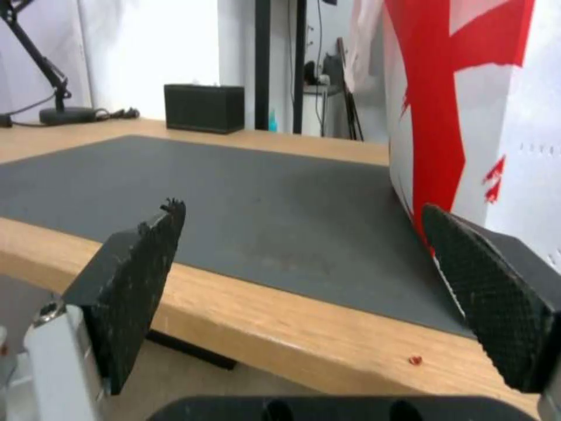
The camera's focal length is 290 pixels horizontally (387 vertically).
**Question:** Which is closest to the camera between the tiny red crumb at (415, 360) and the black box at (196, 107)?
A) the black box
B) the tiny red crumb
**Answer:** B) the tiny red crumb

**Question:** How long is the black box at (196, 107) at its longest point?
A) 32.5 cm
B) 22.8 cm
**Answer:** B) 22.8 cm

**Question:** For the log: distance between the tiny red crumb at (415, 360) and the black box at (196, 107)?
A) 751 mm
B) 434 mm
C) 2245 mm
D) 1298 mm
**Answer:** A) 751 mm

